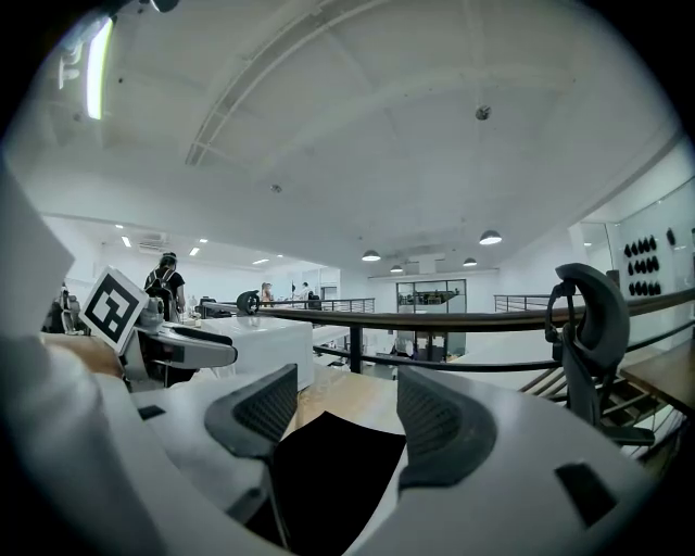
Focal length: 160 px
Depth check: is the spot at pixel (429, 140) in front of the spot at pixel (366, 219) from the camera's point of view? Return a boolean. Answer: true
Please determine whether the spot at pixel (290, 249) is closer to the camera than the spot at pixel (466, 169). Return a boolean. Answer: false
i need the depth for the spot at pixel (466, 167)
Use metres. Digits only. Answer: 2.20
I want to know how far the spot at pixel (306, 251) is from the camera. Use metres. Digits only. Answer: 4.01
